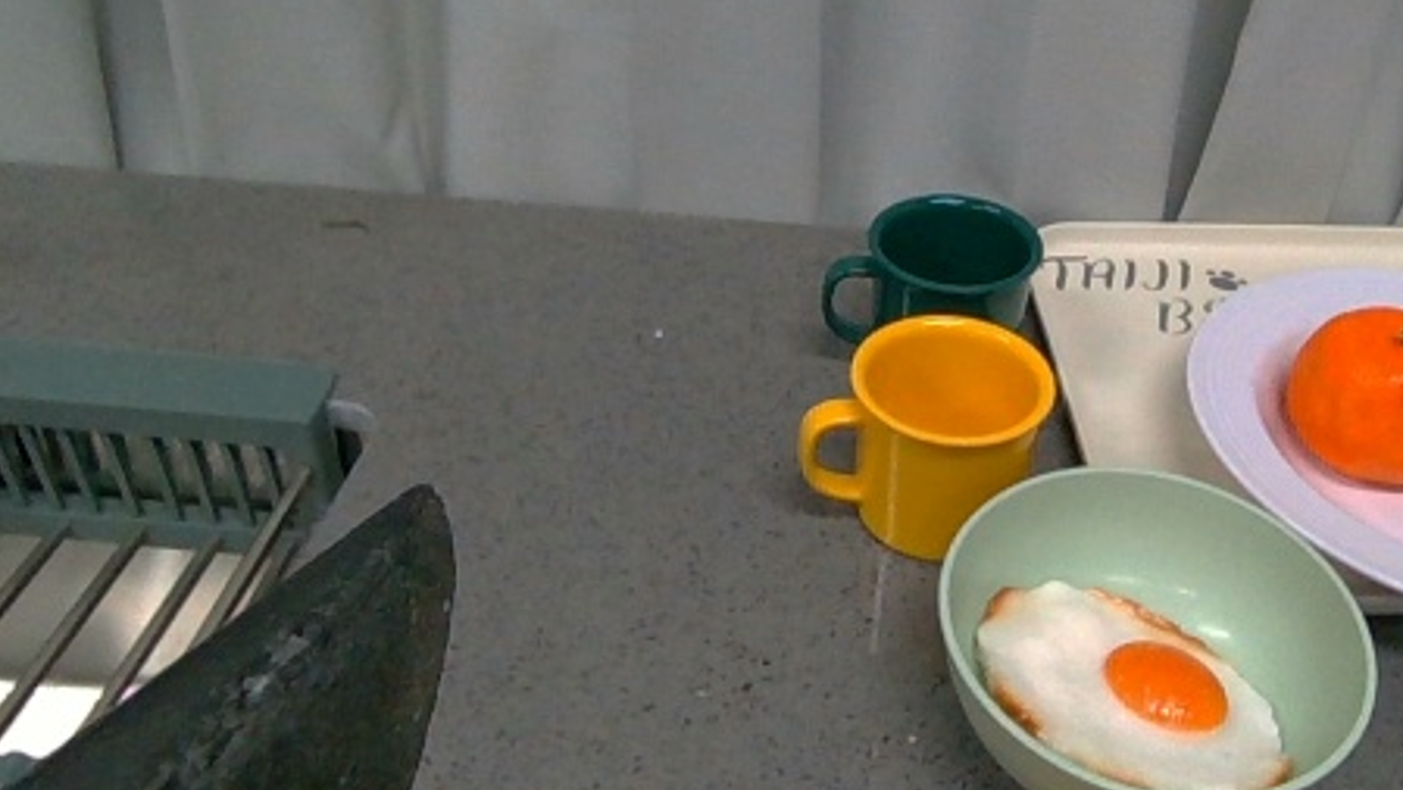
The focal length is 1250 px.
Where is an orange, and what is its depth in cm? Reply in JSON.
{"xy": [1382, 398], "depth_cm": 49.3}
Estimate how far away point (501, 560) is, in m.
0.469
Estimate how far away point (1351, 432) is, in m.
0.502
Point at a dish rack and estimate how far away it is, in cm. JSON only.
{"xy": [70, 507], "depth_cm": 54.5}
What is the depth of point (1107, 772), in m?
0.368
